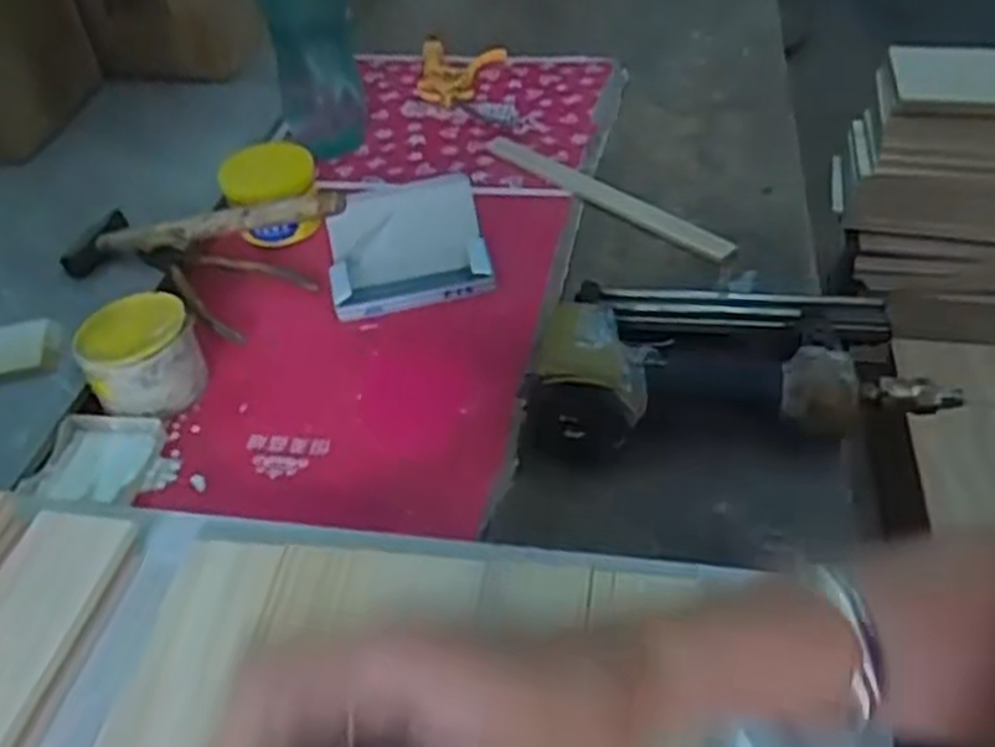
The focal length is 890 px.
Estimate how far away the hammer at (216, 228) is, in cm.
71.6
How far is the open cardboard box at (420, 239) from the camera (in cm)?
73.0
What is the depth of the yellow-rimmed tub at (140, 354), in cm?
63.4
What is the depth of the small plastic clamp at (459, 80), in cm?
98.9
